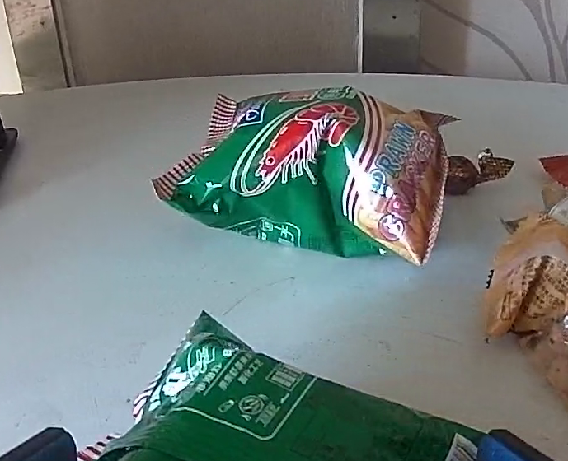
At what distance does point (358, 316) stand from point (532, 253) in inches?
2.99

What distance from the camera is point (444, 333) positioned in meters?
0.241

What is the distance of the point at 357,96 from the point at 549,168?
13.3 cm

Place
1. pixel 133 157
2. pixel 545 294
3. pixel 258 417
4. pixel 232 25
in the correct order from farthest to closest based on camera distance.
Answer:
pixel 232 25 → pixel 133 157 → pixel 545 294 → pixel 258 417

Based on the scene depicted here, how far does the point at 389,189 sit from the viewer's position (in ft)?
0.782

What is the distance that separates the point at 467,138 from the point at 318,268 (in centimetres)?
16.8

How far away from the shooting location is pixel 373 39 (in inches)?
20.68

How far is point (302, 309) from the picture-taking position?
25.7 centimetres

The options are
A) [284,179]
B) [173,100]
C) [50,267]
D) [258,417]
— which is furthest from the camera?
[173,100]

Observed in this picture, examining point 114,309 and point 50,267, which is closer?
point 114,309

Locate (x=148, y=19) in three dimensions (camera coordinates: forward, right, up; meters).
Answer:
(0.541, -0.124, 0.198)

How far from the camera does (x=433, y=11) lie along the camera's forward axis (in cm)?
56.6

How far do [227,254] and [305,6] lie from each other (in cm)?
32.0

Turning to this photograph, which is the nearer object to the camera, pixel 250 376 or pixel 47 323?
pixel 250 376

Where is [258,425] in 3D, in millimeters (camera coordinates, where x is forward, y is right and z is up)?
(124, -5, -40)

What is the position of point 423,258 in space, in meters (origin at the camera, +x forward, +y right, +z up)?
(0.233, 0.053, -0.010)

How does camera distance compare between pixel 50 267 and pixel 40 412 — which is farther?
pixel 50 267

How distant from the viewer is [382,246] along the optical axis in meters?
0.269

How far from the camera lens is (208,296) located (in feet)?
0.871

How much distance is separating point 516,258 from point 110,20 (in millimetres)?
455

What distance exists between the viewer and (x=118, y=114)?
433 mm

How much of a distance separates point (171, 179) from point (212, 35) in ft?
1.054

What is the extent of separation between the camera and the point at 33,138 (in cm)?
41.2
